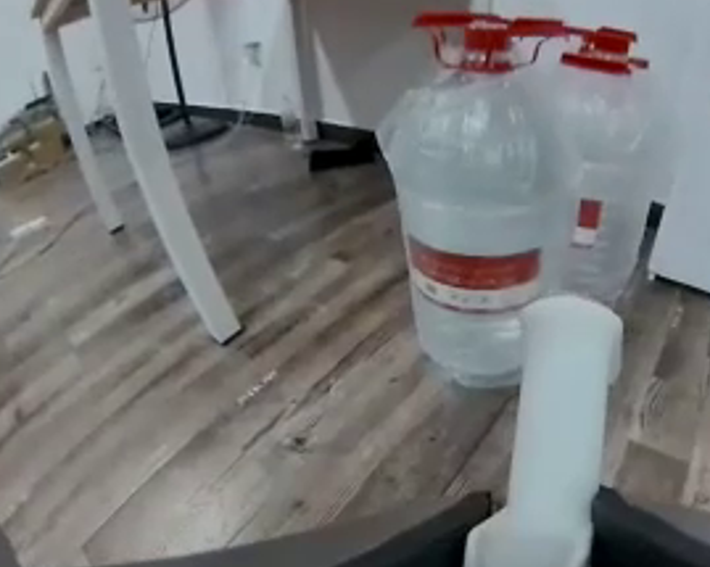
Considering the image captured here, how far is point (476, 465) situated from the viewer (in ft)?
1.662

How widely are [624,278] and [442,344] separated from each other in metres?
0.403

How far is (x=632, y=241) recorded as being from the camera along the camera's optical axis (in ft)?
1.999

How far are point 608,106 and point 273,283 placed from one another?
0.780 meters

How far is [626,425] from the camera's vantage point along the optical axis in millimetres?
475

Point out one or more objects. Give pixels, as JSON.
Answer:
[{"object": "dustpan handle", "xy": [552, 404]}]

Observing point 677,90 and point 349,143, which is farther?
point 349,143

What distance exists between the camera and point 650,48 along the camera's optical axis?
2.253ft

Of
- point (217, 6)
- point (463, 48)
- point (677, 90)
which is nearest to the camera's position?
point (463, 48)

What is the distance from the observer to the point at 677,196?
1.933ft

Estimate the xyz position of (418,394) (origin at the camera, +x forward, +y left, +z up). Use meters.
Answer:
(0.633, -0.093, -0.177)

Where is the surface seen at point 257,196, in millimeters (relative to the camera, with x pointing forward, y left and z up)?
(1425, 331, 284)

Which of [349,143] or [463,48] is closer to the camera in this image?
[463,48]

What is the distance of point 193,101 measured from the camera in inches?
103.33

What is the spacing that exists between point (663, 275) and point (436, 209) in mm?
594

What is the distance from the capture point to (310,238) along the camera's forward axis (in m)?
1.120

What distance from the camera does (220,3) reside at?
195.2cm

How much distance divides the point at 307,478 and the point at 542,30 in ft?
2.088
